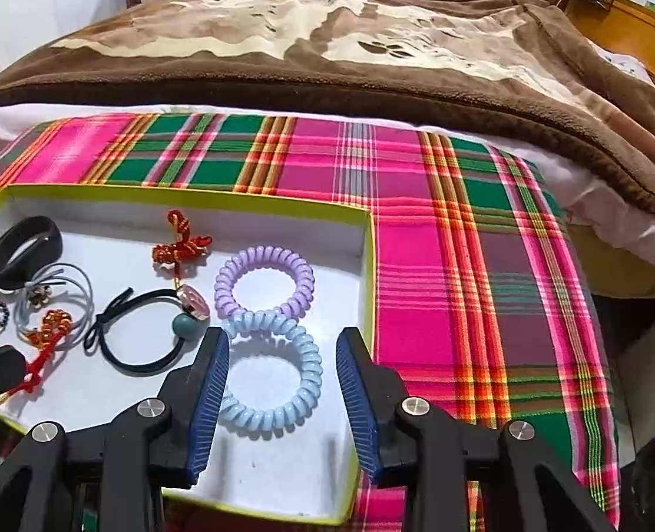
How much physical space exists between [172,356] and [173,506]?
72 mm

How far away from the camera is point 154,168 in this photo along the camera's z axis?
0.861ft

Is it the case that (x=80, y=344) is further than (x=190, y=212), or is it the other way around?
(x=190, y=212)

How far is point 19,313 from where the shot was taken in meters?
0.156

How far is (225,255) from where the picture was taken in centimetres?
20.4

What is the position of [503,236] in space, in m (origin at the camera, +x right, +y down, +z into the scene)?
(0.123, -0.019, 0.232)

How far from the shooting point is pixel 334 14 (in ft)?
3.064

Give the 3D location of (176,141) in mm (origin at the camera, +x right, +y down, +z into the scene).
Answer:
(-132, -111, 289)

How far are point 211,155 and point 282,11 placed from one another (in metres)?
0.928

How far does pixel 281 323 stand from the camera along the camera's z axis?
169 mm

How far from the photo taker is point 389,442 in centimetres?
7.4

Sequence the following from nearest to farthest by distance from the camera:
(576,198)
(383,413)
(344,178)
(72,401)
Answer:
(383,413) → (72,401) → (344,178) → (576,198)

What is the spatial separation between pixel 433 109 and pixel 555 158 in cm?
18.5

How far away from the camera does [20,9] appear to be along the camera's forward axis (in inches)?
34.30

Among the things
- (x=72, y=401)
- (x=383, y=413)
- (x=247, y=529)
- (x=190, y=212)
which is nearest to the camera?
(x=383, y=413)

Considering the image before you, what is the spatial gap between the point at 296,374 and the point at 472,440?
10.1cm

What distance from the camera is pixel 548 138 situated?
0.397 metres

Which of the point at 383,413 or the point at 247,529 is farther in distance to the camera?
the point at 247,529

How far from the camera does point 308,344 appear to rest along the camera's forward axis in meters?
0.163

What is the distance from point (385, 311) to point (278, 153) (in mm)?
160

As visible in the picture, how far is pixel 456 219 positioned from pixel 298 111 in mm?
273

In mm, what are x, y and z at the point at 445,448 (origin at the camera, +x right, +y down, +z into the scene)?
(26, 38, 68)
